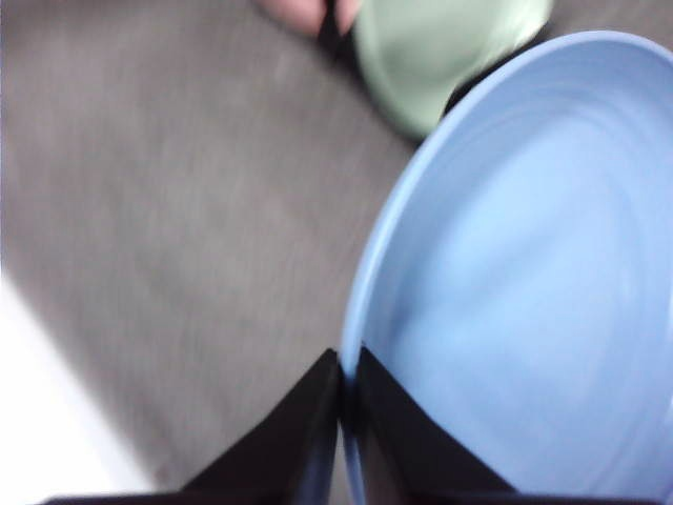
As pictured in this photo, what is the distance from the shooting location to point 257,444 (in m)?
0.078

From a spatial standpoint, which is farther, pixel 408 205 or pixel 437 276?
pixel 437 276

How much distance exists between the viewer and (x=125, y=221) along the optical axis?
33.5 cm

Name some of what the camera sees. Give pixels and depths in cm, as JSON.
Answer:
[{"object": "blue plate", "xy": [526, 305], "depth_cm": 18.0}]

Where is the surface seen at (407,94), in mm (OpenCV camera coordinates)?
(45, -112, 338)

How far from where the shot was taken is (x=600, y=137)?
0.579 feet

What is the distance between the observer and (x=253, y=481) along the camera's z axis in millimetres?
69

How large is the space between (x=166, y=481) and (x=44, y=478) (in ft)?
0.221

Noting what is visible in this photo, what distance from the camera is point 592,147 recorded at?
17.7 cm

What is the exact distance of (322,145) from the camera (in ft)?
1.244

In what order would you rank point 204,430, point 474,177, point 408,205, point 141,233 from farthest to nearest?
point 141,233
point 204,430
point 474,177
point 408,205

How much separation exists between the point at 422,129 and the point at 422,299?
0.215 metres

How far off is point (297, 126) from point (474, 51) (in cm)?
15.3

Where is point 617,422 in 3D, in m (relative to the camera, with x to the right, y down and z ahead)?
(0.113, 0.071, 0.198)

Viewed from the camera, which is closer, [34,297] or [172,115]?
[34,297]

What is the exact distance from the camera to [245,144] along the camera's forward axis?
37.2 cm

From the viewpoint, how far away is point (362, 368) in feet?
0.350

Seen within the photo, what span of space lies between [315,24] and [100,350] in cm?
26.0
